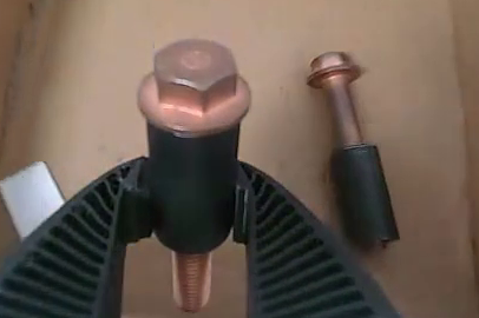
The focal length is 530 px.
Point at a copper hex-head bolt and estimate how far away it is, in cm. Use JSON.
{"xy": [333, 68], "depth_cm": 21.1}
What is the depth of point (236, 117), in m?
0.103
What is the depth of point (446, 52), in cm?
23.5
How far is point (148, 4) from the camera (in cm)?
23.7
